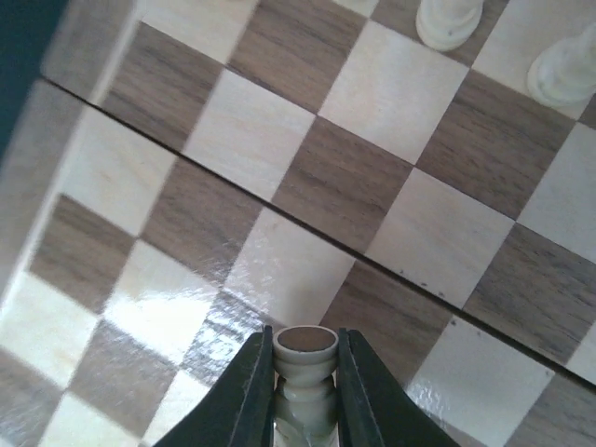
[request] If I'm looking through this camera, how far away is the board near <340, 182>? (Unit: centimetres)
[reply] About 10.3 centimetres.
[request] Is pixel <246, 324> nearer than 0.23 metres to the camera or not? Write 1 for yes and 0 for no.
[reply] 1
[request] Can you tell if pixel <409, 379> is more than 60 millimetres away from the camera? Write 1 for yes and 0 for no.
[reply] 1
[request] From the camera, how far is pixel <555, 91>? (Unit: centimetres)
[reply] About 8.9 centimetres.
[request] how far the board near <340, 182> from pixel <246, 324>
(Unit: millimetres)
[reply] About 51 millimetres.
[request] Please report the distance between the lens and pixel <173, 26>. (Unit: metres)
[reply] About 0.107 metres.
